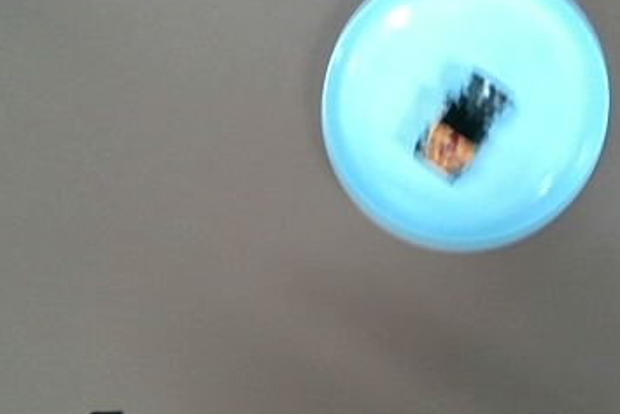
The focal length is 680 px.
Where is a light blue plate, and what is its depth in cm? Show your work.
Pixel: (454, 16)
Edges: (323, 103), (608, 103)
Span in the image = 608 - 323 = 285 px
Physical span ≈ 18.8 cm
Depth = focal length × physical span / span in the image = 680 × 18.8 / 285 = 44.9 cm
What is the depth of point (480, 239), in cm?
47.0
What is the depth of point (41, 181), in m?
0.48
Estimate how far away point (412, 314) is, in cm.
49.4
